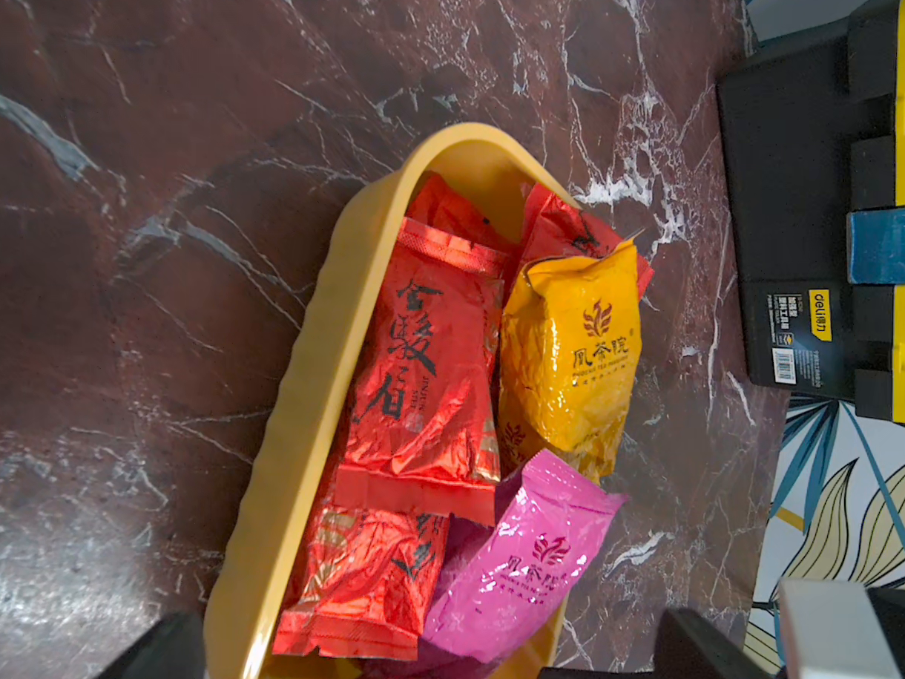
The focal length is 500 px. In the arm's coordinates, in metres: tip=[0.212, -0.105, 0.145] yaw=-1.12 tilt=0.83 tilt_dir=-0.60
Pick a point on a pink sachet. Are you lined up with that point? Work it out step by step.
Pink sachet: pixel (511, 571)
Spot straight below the gripper: (190, 466)
Offset right in the image ≈ 0.085 m
Offset up in the image ≈ -0.036 m
Image right, in the arm's axes = (cos(yaw), sin(yaw)) = (cos(-1.12), sin(-1.12)) = (0.436, -0.900)
Image up, in the arm's axes = (-sin(yaw), cos(yaw)) = (0.900, 0.436)
Move = offset right × image right + offset up × image up = 0.085 × (0.436, -0.900) + (-0.036) × (0.900, 0.436) = (0.005, -0.092) m
New position = tip + move = (0.212, -0.105) + (0.005, -0.092) = (0.217, -0.197) m
Distance to move = √(0.005² + (-0.092)²) = 0.092 m
Lined up (within 0.02 m)? 0.092 ≥ 0.02, so no
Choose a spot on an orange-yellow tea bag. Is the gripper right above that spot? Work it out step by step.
Orange-yellow tea bag: pixel (570, 349)
Spot straight below the gripper: (190, 466)
Offset right in the image ≈ 0.097 m
Offset up in the image ≈ 0.042 m
Image right, in the arm's axes = (cos(yaw), sin(yaw)) = (cos(-1.12), sin(-1.12)) = (0.436, -0.900)
Image up, in the arm's axes = (-sin(yaw), cos(yaw)) = (0.900, 0.436)
Move = offset right × image right + offset up × image up = 0.097 × (0.436, -0.900) + 0.042 × (0.900, 0.436) = (0.080, -0.069) m
New position = tip + move = (0.212, -0.105) + (0.080, -0.069) = (0.292, -0.174) m
Distance to move = √(0.080² + (-0.069)²) = 0.106 m
Lined up (within 0.02 m)? 0.106 ≥ 0.02, so no
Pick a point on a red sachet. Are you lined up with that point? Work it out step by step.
Red sachet: pixel (422, 441)
Spot straight below the gripper: (190, 466)
Offset right in the image ≈ 0.043 m
Offset up in the image ≈ 0.017 m
Image right, in the arm's axes = (cos(yaw), sin(yaw)) = (cos(-1.12), sin(-1.12)) = (0.436, -0.900)
Image up, in the arm's axes = (-sin(yaw), cos(yaw)) = (0.900, 0.436)
Move = offset right × image right + offset up × image up = 0.043 × (0.436, -0.900) + 0.017 × (0.900, 0.436) = (0.034, -0.031) m
New position = tip + move = (0.212, -0.105) + (0.034, -0.031) = (0.246, -0.136) m
Distance to move = √(0.034² + (-0.031)²) = 0.046 m
Lined up (within 0.02 m)? 0.046 ≥ 0.02, so no
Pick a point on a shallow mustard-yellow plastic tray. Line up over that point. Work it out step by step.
Shallow mustard-yellow plastic tray: pixel (481, 160)
Spot straight below the gripper: (190, 466)
Offset right in the image ≈ 0.098 m
Offset up in the image ≈ 0.111 m
Image right, in the arm's axes = (cos(yaw), sin(yaw)) = (cos(-1.12), sin(-1.12)) = (0.436, -0.900)
Image up, in the arm's axes = (-sin(yaw), cos(yaw)) = (0.900, 0.436)
Move = offset right × image right + offset up × image up = 0.098 × (0.436, -0.900) + 0.111 × (0.900, 0.436) = (0.143, -0.040) m
New position = tip + move = (0.212, -0.105) + (0.143, -0.040) = (0.355, -0.145) m
Distance to move = √(0.143² + (-0.040)²) = 0.148 m
Lined up already (within 0.02 m)? 0.148 ≥ 0.02, so no
